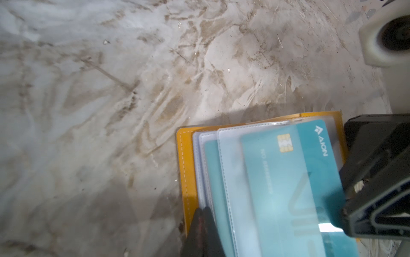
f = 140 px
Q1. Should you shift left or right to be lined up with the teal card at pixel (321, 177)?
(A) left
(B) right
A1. B

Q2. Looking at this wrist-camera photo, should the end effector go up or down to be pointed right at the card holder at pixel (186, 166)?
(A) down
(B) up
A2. B

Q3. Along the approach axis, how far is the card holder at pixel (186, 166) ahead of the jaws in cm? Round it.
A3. 2 cm

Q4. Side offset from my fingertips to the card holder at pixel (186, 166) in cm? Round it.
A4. 1 cm left

